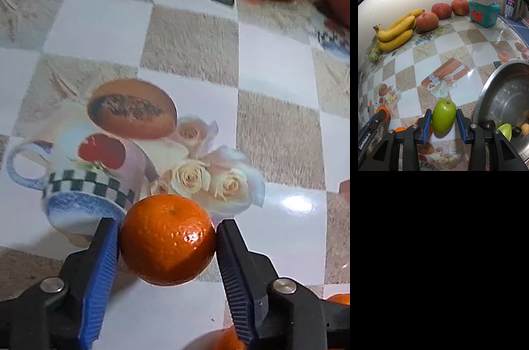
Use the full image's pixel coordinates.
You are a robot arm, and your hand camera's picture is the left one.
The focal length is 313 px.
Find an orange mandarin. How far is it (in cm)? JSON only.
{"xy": [166, 247], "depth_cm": 10.8}
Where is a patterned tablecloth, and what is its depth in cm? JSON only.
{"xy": [209, 71], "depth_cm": 20.6}
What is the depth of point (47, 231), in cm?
15.2
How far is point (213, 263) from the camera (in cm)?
16.0
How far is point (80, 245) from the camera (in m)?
0.15
